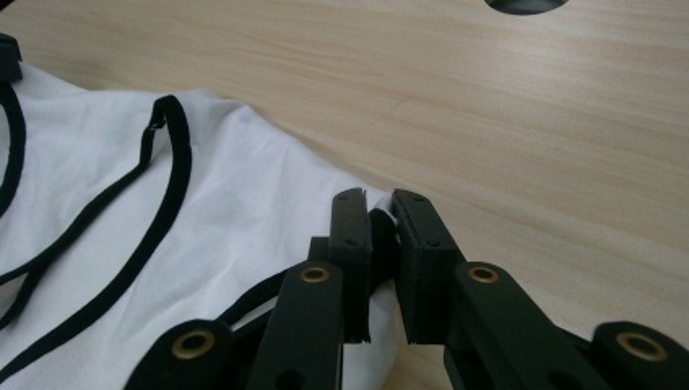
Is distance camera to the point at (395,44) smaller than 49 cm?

yep

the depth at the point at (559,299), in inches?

4.9 in

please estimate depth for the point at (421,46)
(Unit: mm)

205 mm

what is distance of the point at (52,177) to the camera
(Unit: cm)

22.3 cm

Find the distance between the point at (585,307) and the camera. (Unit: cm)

12.1 cm

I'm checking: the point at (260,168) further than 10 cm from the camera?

yep

